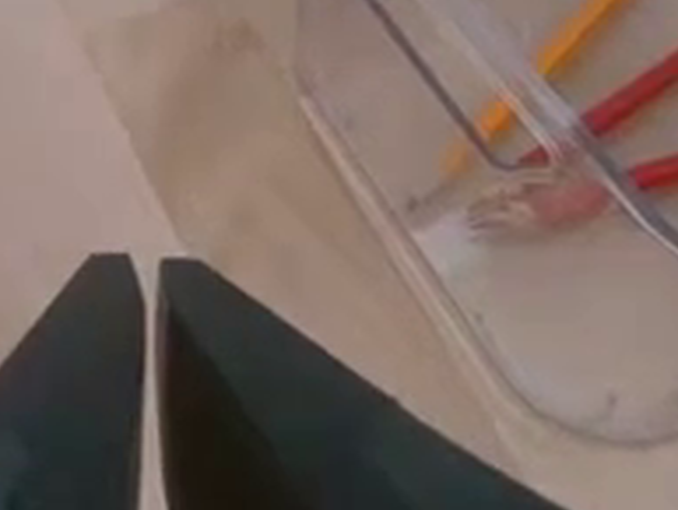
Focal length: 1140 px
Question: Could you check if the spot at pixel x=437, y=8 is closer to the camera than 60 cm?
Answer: Yes

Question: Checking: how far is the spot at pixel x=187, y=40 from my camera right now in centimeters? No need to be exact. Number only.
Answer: 32

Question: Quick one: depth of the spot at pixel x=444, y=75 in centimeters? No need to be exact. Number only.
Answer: 33

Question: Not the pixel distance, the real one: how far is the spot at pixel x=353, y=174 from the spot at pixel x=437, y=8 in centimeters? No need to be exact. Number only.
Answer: 6

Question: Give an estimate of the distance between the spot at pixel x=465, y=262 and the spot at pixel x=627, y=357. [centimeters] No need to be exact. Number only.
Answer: 4

